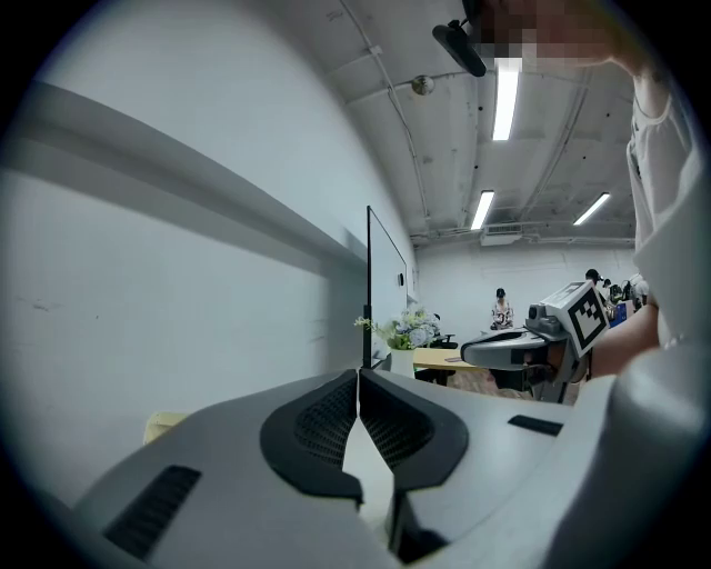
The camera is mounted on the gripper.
- What depth does the camera see the spot at pixel (428, 295) at?
- 4.7 m.
- Can you tell how far the spot at pixel (350, 339) is from the camera?
- 1.3 m.
- Measure how much further back the spot at pixel (439, 188) is relative to the spot at pixel (341, 199).
- 1.8 m.
